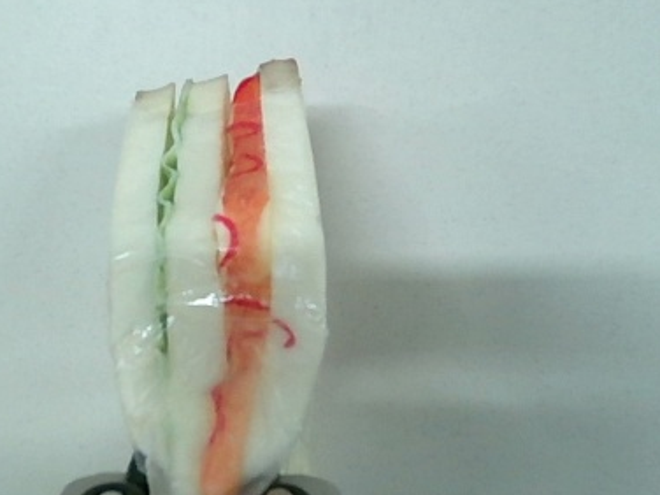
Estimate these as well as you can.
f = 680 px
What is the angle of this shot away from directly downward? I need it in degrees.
8°.
